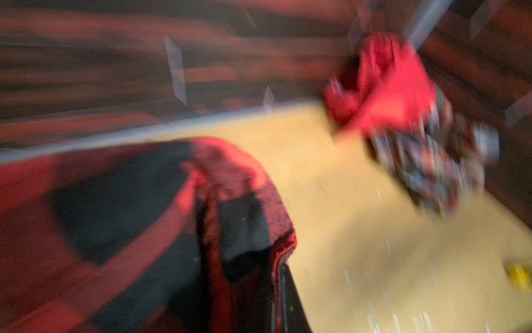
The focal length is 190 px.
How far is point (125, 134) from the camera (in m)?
0.36
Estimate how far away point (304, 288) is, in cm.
28.5
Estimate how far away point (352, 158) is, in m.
0.48
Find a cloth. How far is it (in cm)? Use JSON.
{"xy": [390, 98], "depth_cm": 43.6}
